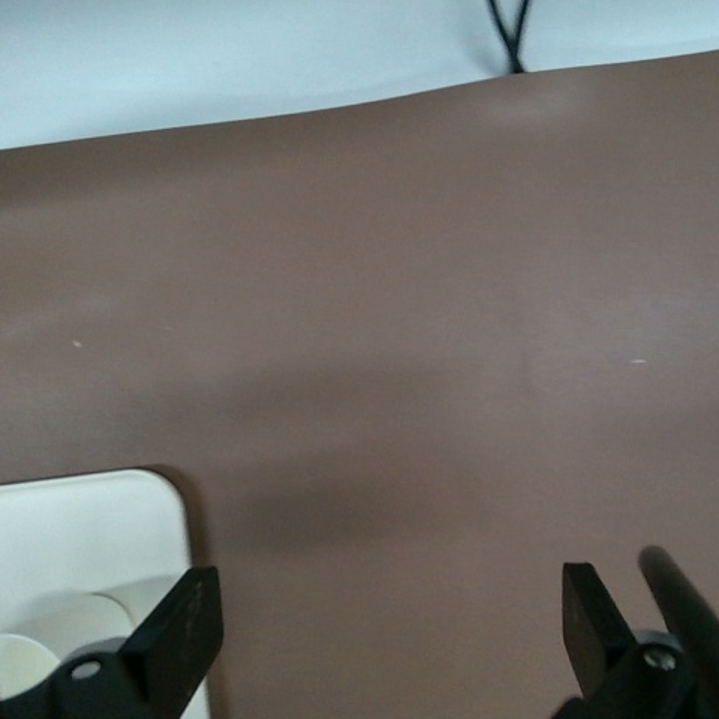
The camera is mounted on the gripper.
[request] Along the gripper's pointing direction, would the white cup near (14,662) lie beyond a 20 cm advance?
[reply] no
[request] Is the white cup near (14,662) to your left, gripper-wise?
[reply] yes
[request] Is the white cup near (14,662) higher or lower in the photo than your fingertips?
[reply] lower
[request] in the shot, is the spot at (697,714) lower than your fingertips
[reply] yes
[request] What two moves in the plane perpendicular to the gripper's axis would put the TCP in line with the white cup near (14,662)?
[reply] left: 21.2 cm and down: 11.9 cm
